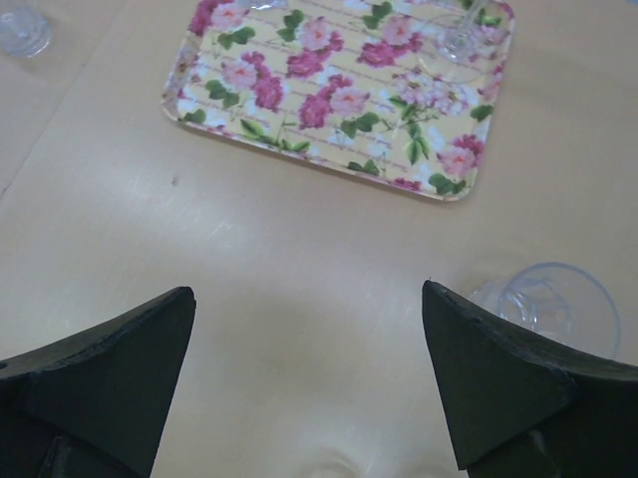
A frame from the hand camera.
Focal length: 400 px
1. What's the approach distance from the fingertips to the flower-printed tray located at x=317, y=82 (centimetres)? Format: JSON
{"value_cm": 27.7}
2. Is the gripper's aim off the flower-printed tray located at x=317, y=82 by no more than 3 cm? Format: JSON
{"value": false}
